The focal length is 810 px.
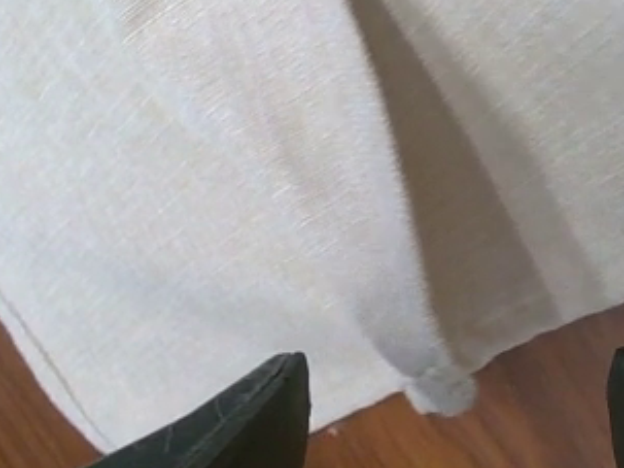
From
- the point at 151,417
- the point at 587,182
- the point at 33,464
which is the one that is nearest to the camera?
the point at 587,182

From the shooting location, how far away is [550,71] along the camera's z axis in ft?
0.542

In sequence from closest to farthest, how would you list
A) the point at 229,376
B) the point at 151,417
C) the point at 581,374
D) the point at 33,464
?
the point at 581,374, the point at 229,376, the point at 151,417, the point at 33,464

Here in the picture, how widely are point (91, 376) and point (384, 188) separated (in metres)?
0.161

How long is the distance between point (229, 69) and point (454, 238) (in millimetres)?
75

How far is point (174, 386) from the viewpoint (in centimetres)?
28.7

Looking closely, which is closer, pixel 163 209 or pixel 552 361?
pixel 552 361

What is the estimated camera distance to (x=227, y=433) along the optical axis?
0.104 m

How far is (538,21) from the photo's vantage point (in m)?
0.163

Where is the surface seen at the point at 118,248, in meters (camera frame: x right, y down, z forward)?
(-0.061, 0.005, 0.276)

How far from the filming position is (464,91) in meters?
0.183

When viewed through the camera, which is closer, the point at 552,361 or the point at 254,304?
the point at 552,361

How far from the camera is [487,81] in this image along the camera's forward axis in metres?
0.178

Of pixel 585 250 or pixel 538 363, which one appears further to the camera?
pixel 538 363

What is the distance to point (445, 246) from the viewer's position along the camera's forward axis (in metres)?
0.198

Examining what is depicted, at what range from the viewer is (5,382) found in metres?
0.354

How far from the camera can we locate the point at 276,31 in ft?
0.680

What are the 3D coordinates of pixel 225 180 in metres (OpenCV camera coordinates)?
(-0.023, -0.015, 0.237)

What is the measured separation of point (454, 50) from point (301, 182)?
5.9 cm

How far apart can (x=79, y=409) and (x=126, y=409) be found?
0.028 m

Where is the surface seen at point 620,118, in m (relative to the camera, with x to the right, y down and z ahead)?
(0.062, -0.024, 0.157)

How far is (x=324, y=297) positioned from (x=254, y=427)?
12.1 cm

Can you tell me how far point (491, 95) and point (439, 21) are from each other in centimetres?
2.0
